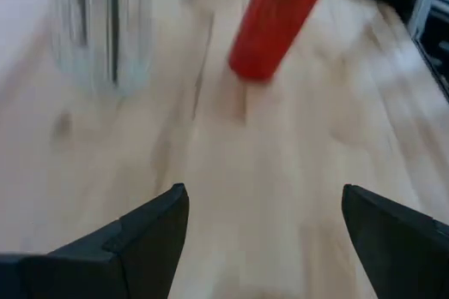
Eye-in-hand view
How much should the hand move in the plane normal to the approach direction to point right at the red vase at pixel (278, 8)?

Right by 1.9 centimetres, then up by 8.5 centimetres.

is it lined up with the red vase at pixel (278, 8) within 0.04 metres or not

No.

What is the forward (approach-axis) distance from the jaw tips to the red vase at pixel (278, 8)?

15.4 centimetres.

